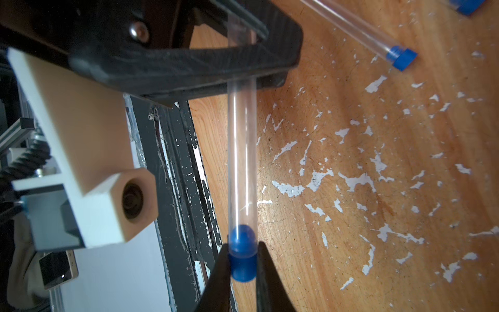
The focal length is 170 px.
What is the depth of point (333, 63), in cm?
19.3
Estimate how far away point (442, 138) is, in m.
0.160
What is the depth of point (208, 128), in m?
0.259
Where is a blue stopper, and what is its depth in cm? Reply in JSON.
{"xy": [243, 246], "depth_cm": 8.3}
